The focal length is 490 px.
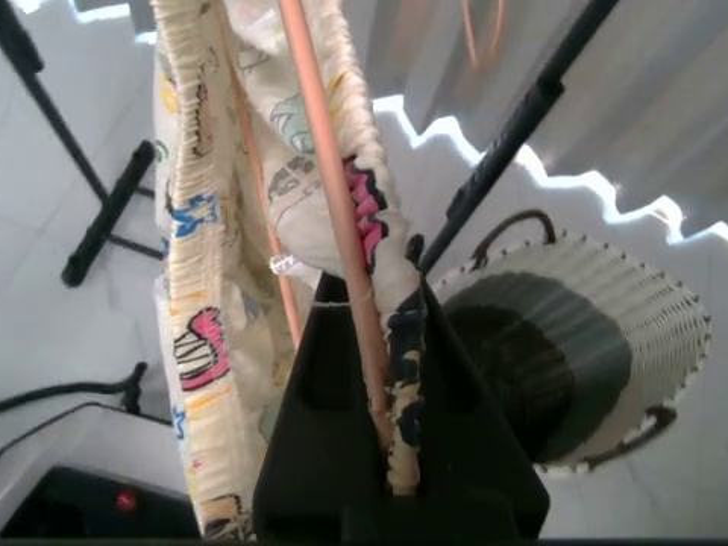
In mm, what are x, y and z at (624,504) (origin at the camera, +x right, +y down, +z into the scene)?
(566, 507, 1108)

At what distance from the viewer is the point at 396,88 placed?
1.329 meters

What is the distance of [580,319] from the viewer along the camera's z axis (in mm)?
959

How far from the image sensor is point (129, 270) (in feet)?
3.573

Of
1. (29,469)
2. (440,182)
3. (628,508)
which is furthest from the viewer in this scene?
(440,182)

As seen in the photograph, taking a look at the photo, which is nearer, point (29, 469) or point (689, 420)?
point (29, 469)

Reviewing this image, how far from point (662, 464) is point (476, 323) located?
0.549 m

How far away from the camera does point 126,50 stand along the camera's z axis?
1307 millimetres

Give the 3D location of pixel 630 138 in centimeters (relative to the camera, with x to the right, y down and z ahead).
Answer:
(66.0, -33.5, 127.0)

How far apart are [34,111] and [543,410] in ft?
4.656

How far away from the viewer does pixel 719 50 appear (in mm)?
1014

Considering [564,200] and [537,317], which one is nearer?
[537,317]

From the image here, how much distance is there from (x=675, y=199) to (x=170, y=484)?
4.706 ft

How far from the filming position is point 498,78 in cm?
118.2

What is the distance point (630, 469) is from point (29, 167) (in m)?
1.585

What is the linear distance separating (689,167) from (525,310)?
0.664 meters

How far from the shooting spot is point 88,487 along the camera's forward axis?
70.6 cm

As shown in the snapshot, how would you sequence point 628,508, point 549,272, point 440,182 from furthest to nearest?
point 440,182 → point 628,508 → point 549,272

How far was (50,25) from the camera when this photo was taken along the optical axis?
1.295 metres

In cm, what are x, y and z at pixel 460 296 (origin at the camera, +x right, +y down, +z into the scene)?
(17.0, 4.3, 90.2)

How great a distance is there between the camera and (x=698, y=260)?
1387 millimetres

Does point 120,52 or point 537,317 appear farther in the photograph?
point 120,52

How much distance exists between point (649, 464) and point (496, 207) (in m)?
0.702
